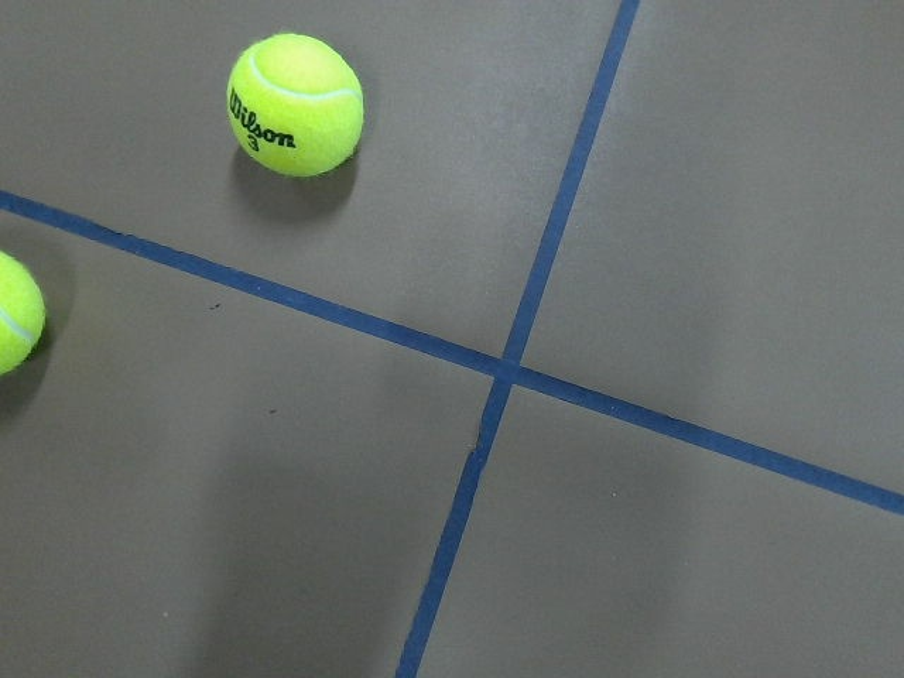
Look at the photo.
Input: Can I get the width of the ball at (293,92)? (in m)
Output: about 0.065m
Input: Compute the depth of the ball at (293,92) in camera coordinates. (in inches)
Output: about 11.9in
